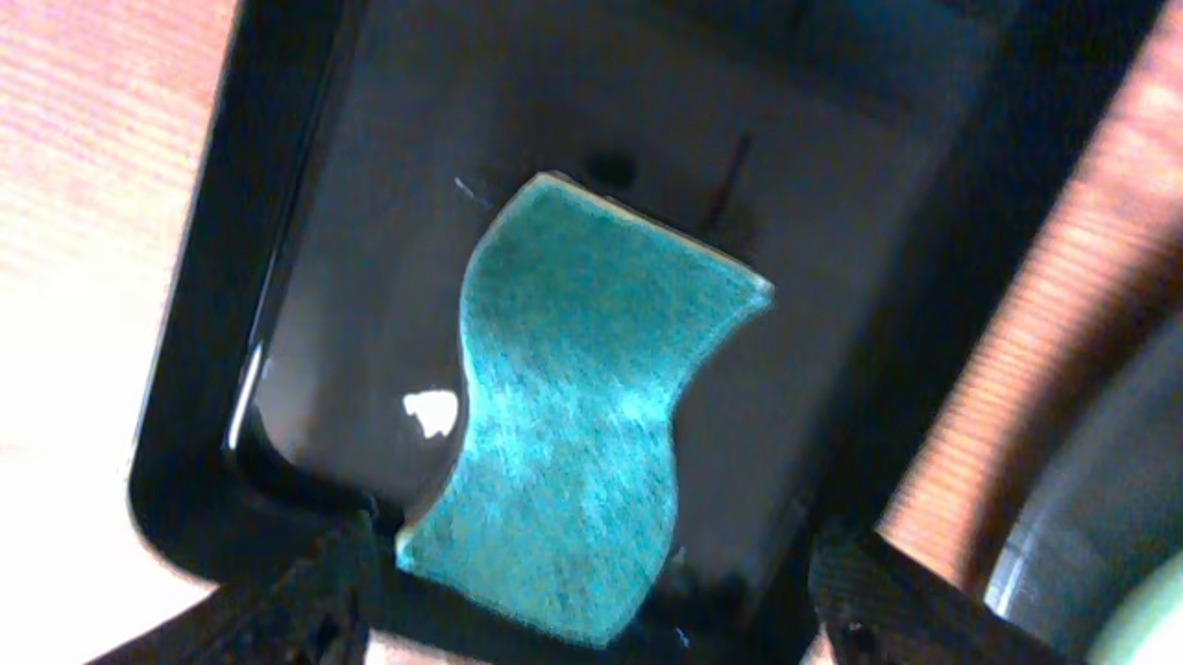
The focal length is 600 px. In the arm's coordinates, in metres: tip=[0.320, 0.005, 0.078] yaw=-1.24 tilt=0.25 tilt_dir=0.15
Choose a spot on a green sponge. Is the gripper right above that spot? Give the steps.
Green sponge: at (601, 302)
Going straight down, the gripper lands at: (581, 414)
Offset right in the picture ≈ 0.005 m
Offset up in the picture ≈ 0.030 m
Picture right, in the arm's axes = (cos(yaw), sin(yaw)) = (cos(-1.24), sin(-1.24)) = (0.325, -0.946)
Picture up, in the arm's axes = (-sin(yaw), cos(yaw)) = (0.946, 0.325)
Move = offset right · picture right + offset up · picture up = 0.005 · (0.325, -0.946) + 0.030 · (0.946, 0.325) = (0.030, 0.005) m
Target = tip + move = (0.320, 0.005) + (0.030, 0.005) = (0.350, 0.010) m
Distance to move = √(0.030² + 0.005²) = 0.030 m
Lined up (within 0.02 m)? 0.030 ≥ 0.02, so no
